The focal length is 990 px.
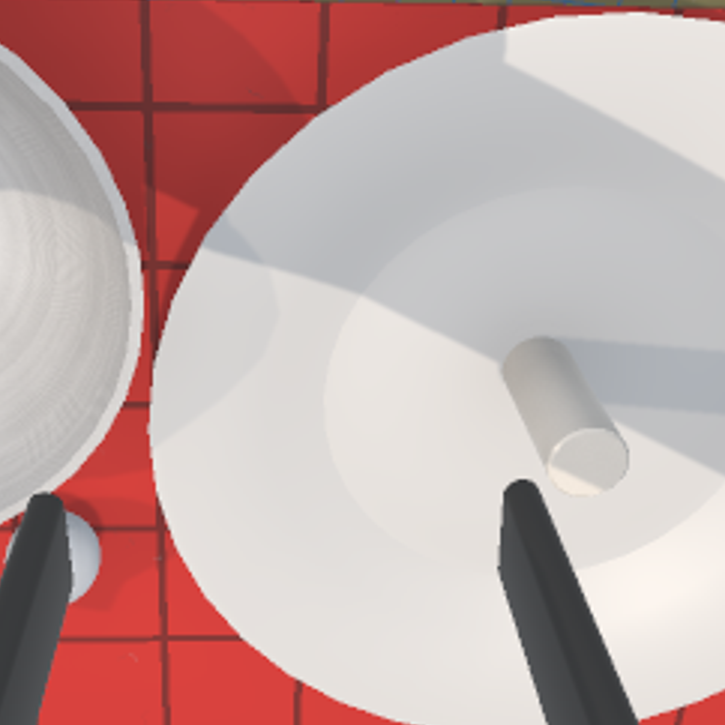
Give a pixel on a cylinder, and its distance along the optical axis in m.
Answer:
[564, 417], 0.254 m

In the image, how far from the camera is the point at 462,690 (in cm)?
33.5

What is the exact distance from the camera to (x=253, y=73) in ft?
0.807

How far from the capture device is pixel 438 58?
0.227 m

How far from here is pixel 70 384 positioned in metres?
0.259

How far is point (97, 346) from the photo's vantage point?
25.2cm

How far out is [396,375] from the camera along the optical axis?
0.290 m

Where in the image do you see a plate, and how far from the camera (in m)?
(681,295), 0.287 m

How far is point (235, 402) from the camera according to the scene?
278 millimetres

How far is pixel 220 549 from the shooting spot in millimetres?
295

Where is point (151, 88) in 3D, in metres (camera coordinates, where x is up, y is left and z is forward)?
(0.070, 0.054, 0.245)
